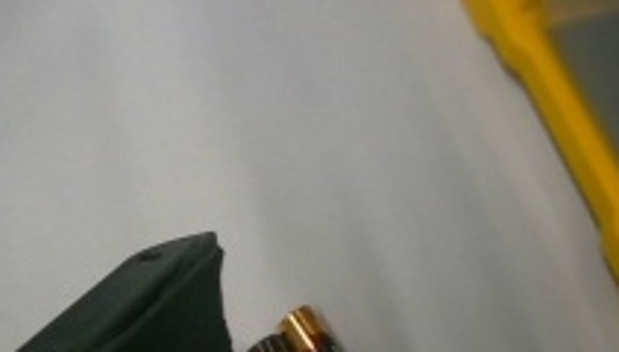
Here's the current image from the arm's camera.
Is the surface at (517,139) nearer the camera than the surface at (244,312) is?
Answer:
No
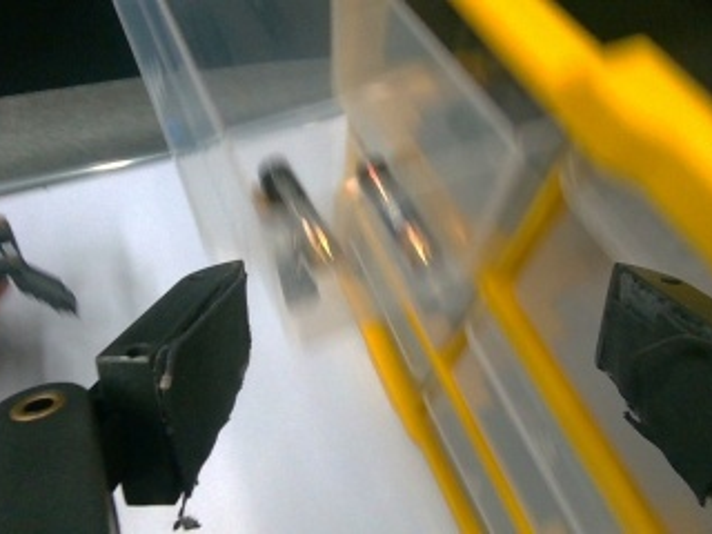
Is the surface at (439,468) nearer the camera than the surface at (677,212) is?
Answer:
No
